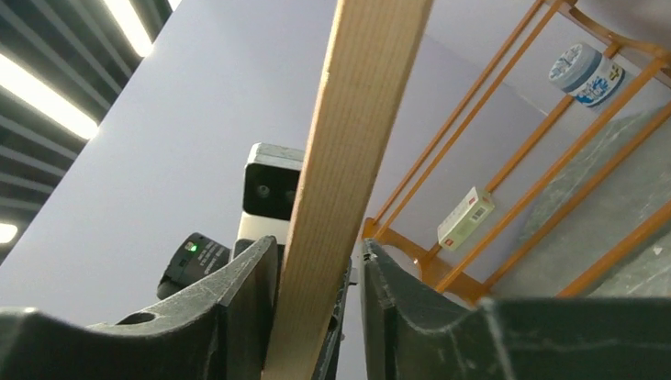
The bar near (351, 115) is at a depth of 0.101 m.
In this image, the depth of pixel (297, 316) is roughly 0.123 m.
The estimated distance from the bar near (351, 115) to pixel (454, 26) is 0.791 m.
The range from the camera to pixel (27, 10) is 1.979 m.
